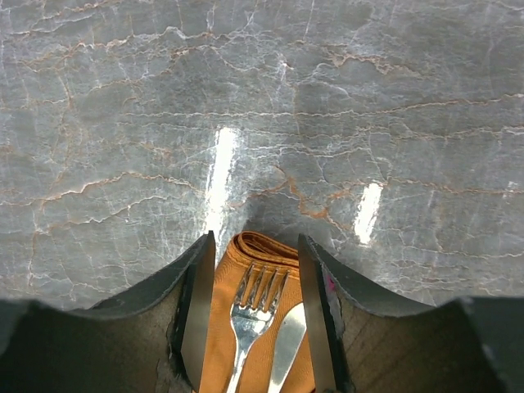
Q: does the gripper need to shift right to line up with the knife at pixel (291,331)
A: yep
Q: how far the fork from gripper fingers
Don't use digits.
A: sixty-six millimetres
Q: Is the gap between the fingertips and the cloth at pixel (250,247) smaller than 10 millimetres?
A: nope
